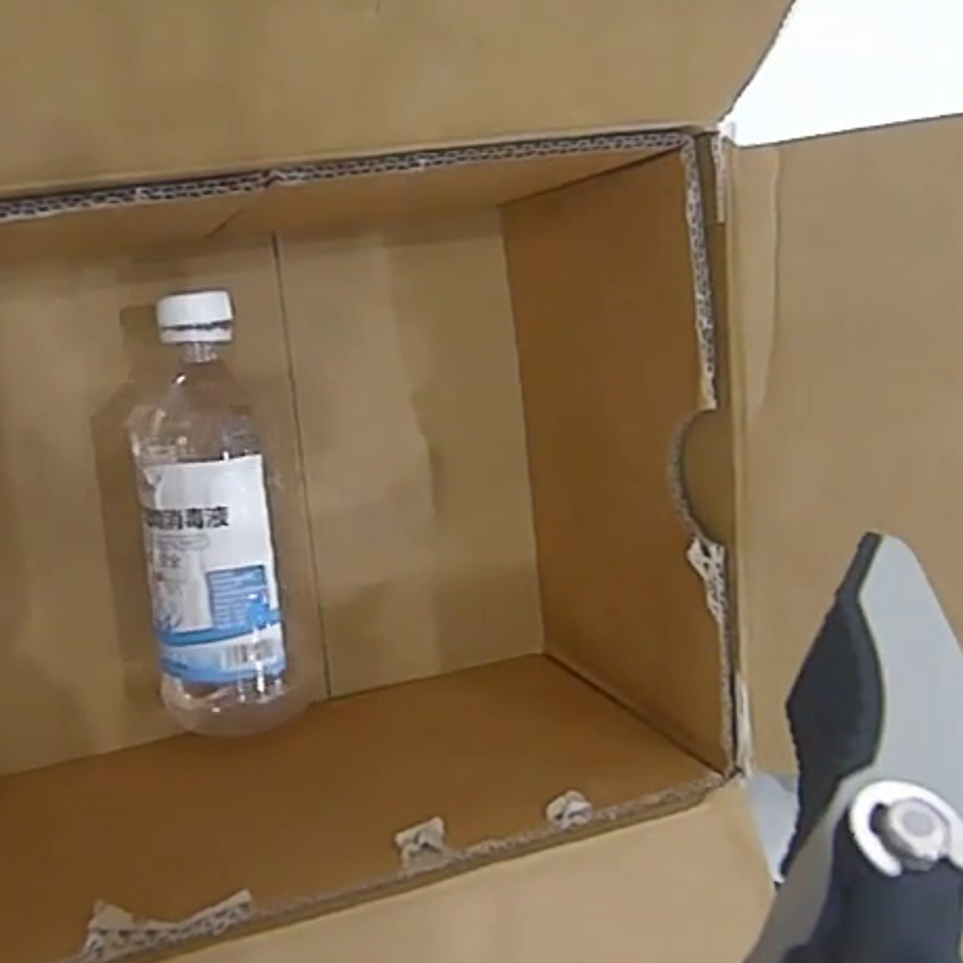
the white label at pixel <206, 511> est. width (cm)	5
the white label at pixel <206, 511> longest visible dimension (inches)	3
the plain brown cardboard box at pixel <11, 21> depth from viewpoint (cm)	23
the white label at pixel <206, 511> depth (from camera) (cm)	37
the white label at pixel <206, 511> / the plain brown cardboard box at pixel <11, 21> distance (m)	0.19
